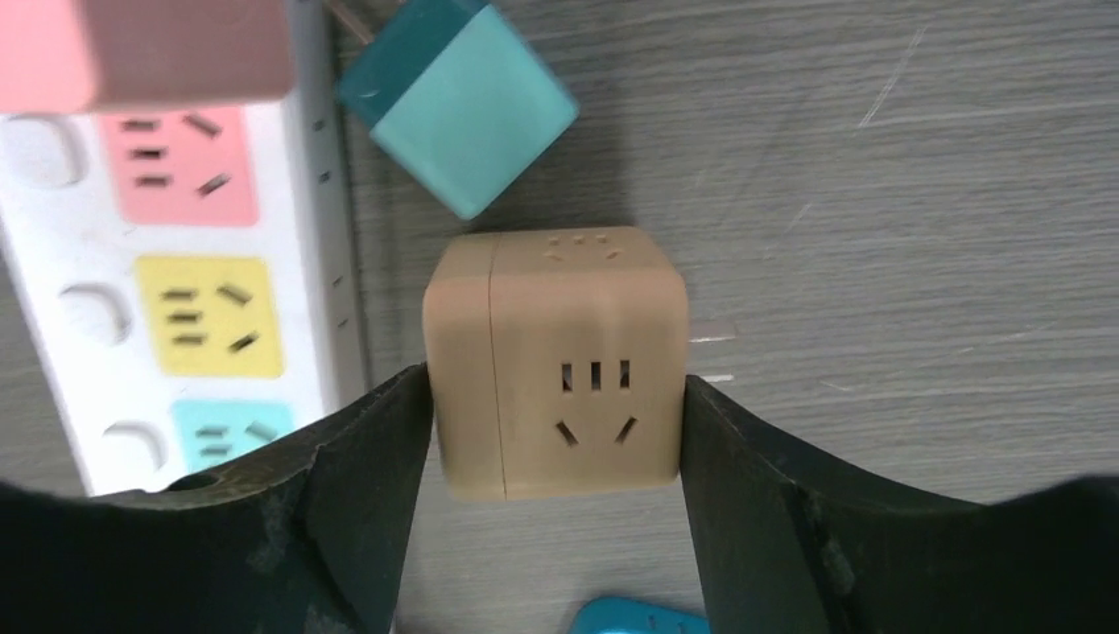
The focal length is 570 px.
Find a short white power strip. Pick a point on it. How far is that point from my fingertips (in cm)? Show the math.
Where the fingertips would meet: at (550, 383), depth ≈ 14.9 cm
Short white power strip: at (180, 263), depth ≈ 14.3 cm
Forward = object depth - fingertip depth = 14.3 - 14.9 = -0.6 cm
Right of the fingertips ≈ -9.4 cm
Down from the fingertips ≈ -3.1 cm
Total distance = sqrt(forward^2 + right^2 + down^2) = sqrt((-0.6)^2 + (-9.4)^2 + (-3.1)^2) = 9.9 cm
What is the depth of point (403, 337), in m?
0.185
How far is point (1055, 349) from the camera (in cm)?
18.8
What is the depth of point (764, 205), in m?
0.169
